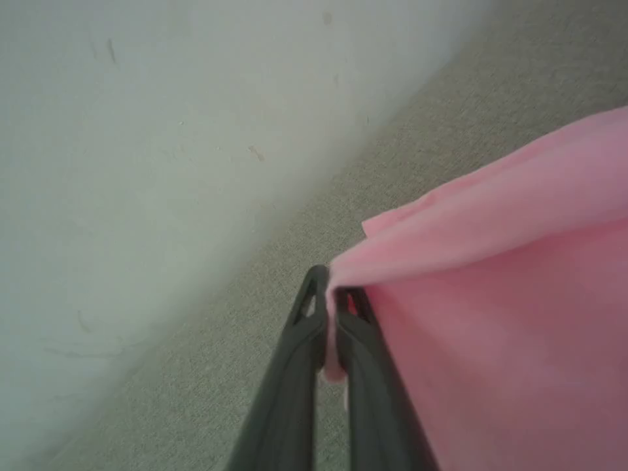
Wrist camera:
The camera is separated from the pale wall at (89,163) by 19.8 centimeters.
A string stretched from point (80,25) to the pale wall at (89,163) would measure 7.4 centimeters.
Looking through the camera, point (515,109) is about 19.0 centimeters away.
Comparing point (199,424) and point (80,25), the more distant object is point (199,424).
